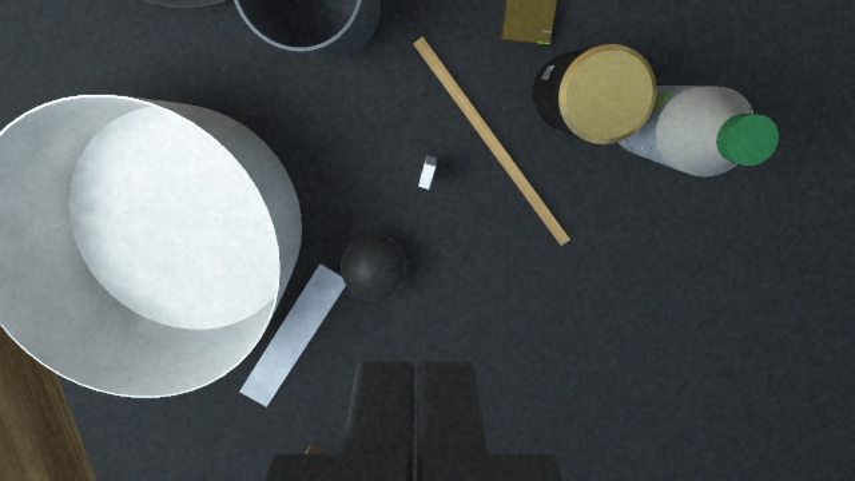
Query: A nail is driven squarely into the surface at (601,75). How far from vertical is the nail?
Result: Roughly 0°.
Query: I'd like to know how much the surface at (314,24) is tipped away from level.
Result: Roughly 0°.
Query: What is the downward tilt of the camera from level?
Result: Roughly 74°.
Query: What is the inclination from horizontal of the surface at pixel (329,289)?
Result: Roughly 0°.
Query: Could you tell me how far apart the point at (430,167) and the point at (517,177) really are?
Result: Roughly 4 inches.
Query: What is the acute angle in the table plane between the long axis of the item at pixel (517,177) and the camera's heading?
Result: Roughly 42°.
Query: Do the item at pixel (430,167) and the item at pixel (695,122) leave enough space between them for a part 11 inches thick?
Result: Nope.
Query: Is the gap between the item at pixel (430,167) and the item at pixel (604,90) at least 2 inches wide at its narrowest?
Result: Yep.
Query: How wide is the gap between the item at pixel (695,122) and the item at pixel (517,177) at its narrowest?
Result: Roughly 3 inches.
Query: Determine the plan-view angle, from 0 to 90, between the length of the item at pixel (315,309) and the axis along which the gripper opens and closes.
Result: Roughly 58°.
